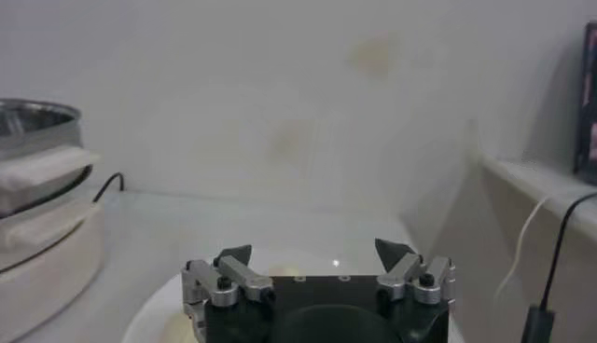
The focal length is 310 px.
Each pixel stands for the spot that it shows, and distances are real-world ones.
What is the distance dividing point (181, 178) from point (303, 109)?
291mm

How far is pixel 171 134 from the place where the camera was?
0.61 metres

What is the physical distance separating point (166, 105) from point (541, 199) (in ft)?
2.30

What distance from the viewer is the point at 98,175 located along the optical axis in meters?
0.64

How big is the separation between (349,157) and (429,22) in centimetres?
27.2

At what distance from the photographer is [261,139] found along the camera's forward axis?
60.5 cm

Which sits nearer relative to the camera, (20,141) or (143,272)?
(20,141)

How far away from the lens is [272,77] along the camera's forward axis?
565 millimetres

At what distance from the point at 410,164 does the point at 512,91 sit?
22.1 cm

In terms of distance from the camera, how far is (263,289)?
146mm

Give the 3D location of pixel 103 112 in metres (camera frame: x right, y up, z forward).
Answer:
(-0.389, 0.128, 0.599)

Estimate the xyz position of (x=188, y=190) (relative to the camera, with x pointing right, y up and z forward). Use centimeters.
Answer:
(-23.6, -2.8, 64.7)

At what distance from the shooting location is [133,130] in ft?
2.00

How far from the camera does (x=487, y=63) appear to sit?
0.54m

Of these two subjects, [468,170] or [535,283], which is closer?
[468,170]

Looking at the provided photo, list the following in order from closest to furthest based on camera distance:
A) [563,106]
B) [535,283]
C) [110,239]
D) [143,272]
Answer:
[143,272] < [110,239] < [563,106] < [535,283]

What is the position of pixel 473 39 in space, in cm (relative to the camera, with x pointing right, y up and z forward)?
(30.1, 24.0, 53.1)

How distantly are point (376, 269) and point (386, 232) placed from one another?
13.2cm

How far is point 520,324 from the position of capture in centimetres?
72.3

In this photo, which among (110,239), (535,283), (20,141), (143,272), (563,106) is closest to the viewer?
(20,141)

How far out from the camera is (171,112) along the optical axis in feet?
1.95

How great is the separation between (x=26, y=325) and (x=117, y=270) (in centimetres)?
12.2
